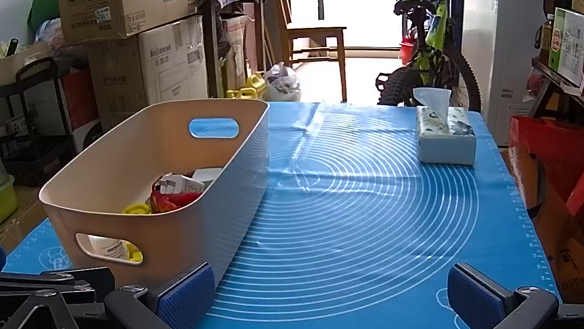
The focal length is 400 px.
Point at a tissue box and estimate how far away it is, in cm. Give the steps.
Location: (441, 144)
Edges: (417, 135), (475, 136)
Span in pixels = sqrt((475 - 417)^2 + (136 - 135)^2) = 58 px
Physical span: about 8.9 cm
Depth = focal length * physical span / span in pixels = 400 * 8.9 / 58 = 61.4 cm
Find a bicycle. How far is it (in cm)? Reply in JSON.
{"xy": [439, 64], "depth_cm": 123.4}
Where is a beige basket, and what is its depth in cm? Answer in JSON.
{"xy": [114, 175], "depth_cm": 46.8}
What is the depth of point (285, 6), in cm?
225.1
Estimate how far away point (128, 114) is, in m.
1.17
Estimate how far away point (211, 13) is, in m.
1.42
